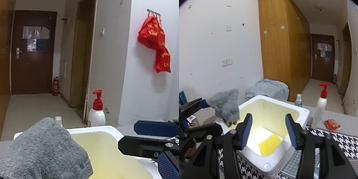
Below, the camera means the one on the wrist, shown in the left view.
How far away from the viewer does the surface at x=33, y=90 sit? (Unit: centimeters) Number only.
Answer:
377.6
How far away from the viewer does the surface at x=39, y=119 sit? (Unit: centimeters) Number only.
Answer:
243.2
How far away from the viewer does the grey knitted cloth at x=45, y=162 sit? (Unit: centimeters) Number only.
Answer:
10.3
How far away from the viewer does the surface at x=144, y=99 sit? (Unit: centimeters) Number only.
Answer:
169.2
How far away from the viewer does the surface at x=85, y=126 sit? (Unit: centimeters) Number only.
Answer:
232.4
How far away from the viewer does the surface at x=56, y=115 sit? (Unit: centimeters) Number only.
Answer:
263.8
